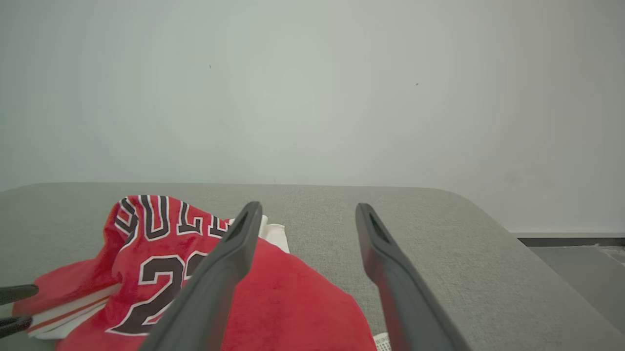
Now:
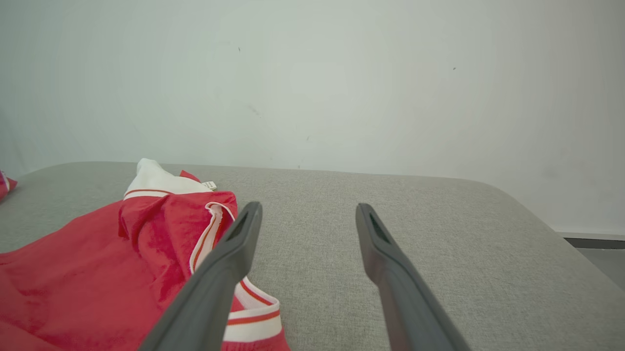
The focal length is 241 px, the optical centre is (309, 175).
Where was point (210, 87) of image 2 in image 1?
[182, 104]
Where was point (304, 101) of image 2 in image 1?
[277, 116]
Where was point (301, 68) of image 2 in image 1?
[273, 85]
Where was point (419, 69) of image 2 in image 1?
[385, 85]
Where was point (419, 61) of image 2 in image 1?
[384, 78]
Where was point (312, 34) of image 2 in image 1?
[282, 53]
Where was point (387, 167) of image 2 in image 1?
[361, 178]
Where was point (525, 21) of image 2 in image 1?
[478, 39]
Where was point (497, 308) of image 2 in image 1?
[453, 313]
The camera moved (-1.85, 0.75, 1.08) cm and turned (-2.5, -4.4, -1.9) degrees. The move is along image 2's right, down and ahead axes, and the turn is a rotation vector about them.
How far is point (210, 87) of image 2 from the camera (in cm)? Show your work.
In image 1: (182, 104)
Lens distortion: small
With the camera's turn undone = (182, 104) rotated by (2.5, 4.4, 1.9) degrees = (206, 91)
Disparity in x = 206 - 210 = -4 px, too small to triangulate
Depth by eye ~ 69.6 cm
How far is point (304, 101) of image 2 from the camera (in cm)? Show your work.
In image 1: (277, 116)
Lens distortion: small
With the camera's turn undone = (277, 116) rotated by (2.5, 4.4, 1.9) degrees = (298, 104)
Disparity in x = 298 - 304 = -6 px, too small to triangulate
Depth by eye ~ 68.1 cm
